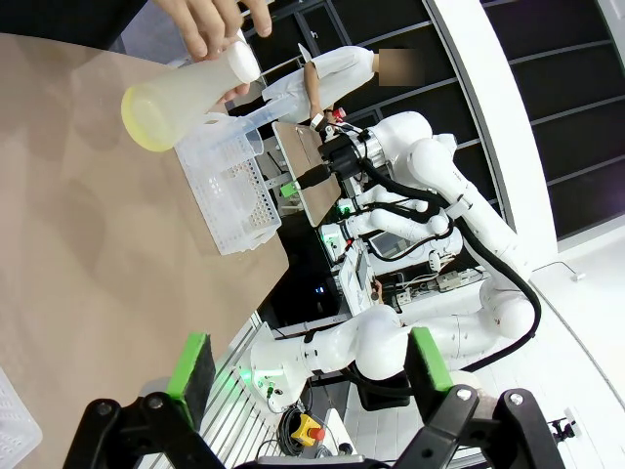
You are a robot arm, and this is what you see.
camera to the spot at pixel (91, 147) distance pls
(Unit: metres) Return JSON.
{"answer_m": 0.437}
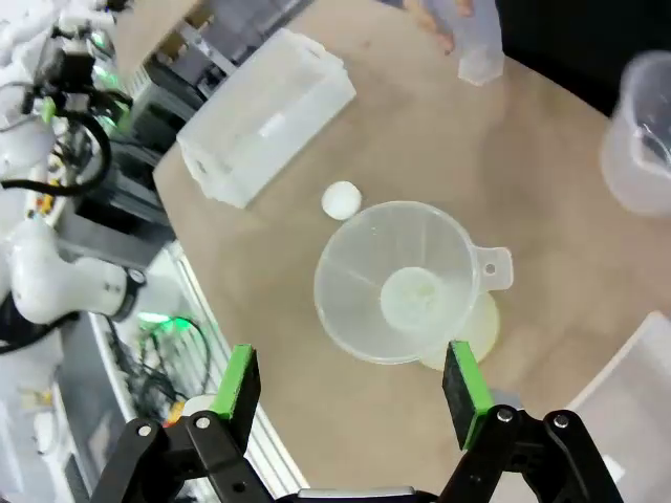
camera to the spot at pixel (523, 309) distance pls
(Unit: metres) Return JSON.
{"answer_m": 0.373}
